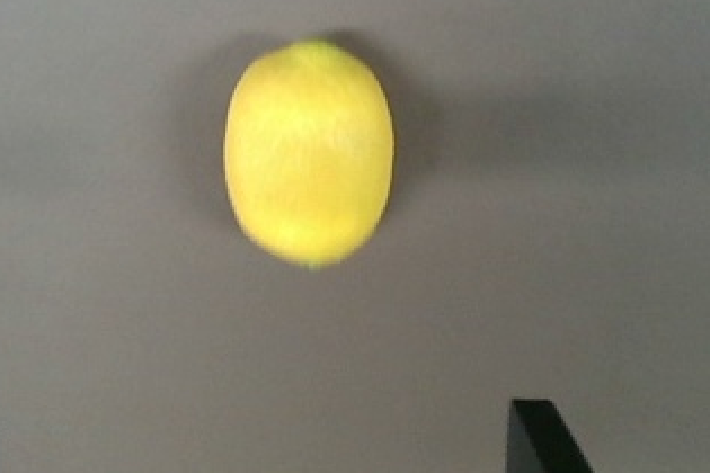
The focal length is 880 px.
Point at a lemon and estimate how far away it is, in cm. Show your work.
Pixel: (307, 129)
Edge pixels: (297, 263), (319, 39)
Apparent size = sqrt((319 - 297)**2 + (263 - 39)**2) = 225 px
Actual size ~ 8.1 cm
Distance = focal length * actual size / apparent size = 880 * 8.1 / 225 = 31.7 cm
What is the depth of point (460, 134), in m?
0.355
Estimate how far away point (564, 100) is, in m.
0.351
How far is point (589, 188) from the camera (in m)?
0.362
